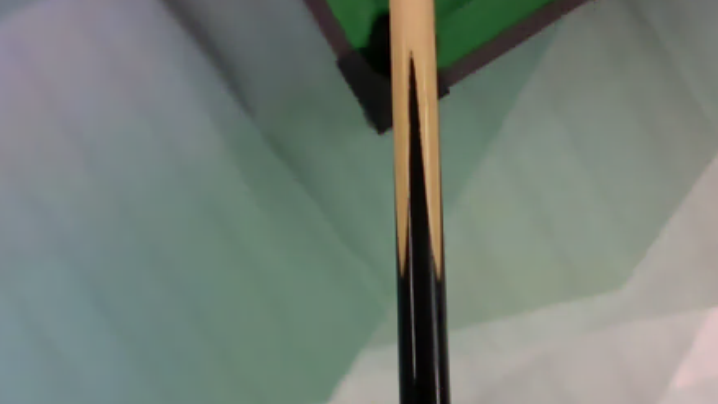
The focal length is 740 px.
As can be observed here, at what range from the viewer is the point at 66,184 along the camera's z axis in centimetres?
42.7

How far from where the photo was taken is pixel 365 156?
0.424m

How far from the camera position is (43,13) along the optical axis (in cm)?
41.4

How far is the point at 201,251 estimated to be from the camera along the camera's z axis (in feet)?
1.417

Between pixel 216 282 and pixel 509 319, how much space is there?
17.4 centimetres

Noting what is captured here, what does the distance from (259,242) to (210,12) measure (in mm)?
129

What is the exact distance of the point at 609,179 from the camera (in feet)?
1.396

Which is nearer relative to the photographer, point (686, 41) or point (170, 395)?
point (686, 41)

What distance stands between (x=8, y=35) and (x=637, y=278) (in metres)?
0.377

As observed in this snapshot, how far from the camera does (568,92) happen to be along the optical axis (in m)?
0.419

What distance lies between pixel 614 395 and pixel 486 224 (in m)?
0.136

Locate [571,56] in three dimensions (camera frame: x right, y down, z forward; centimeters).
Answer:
(12.1, -8.3, 41.6)

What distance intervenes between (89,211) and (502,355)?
25.2 centimetres

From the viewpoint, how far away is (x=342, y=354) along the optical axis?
44.0 centimetres

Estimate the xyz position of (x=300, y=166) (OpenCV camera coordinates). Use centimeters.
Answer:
(-3.3, -2.0, 42.5)

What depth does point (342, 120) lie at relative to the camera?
0.421 m

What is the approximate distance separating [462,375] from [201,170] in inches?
7.64

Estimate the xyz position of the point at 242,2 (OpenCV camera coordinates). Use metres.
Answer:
(-0.062, -0.107, 0.412)

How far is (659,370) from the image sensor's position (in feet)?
1.449
